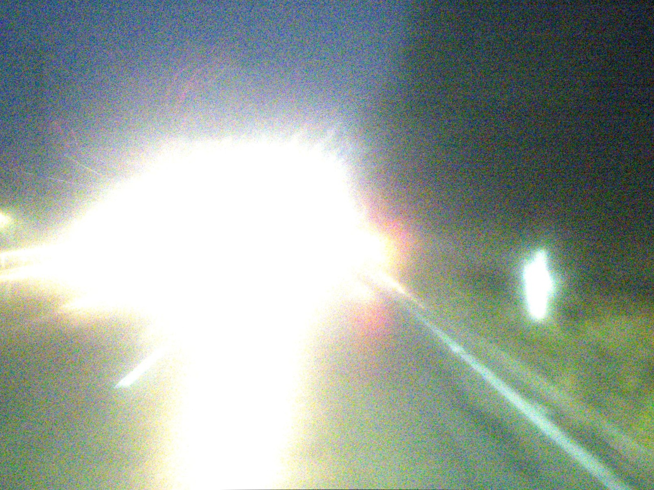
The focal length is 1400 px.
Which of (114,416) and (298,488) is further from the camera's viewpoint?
(114,416)

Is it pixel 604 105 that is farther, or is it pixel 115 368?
pixel 604 105

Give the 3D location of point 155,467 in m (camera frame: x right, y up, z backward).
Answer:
(-1.05, -1.36, -8.62)

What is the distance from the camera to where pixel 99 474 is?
8299 mm

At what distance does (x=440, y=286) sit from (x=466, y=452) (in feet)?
53.9

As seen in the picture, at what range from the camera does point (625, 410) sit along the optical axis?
9.82 meters

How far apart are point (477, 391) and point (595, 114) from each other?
25467 mm

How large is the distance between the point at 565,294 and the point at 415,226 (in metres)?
13.4

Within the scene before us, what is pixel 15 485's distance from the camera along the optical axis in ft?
26.6

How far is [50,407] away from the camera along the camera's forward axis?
11.2 meters

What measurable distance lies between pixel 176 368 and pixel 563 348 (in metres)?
3.82

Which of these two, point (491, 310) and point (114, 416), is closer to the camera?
point (114, 416)

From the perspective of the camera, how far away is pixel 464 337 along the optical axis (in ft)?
57.8

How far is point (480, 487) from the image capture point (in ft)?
26.3

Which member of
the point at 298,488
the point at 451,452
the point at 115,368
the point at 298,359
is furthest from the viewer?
the point at 298,359

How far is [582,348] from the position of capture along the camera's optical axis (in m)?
13.3

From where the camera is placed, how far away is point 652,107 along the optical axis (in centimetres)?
3131

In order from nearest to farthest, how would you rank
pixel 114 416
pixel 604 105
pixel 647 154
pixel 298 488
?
pixel 298 488 → pixel 114 416 → pixel 647 154 → pixel 604 105

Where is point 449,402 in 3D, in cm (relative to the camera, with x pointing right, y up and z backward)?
(102, -131, -1166)

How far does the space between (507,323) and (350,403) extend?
5.96m

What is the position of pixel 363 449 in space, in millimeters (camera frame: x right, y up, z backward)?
(244, -1364, -9381)

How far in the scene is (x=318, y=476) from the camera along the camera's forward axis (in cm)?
821

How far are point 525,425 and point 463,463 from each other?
1987 millimetres
